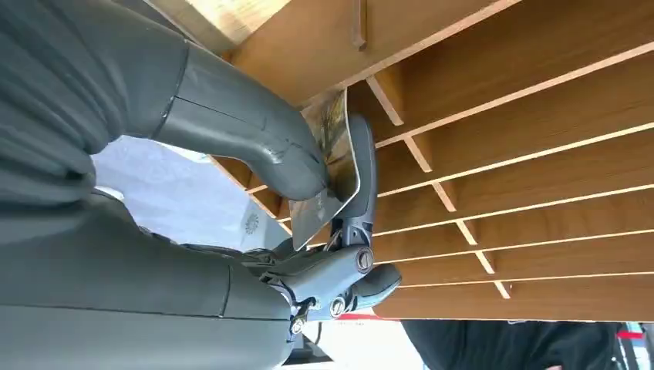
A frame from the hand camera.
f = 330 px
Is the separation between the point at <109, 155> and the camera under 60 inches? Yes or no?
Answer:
No.
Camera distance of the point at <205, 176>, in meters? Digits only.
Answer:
2.234
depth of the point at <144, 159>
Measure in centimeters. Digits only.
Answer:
204.5
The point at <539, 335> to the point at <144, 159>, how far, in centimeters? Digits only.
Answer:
212.8
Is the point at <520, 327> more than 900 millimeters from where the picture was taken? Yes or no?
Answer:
No.
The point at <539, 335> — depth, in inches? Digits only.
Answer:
27.3
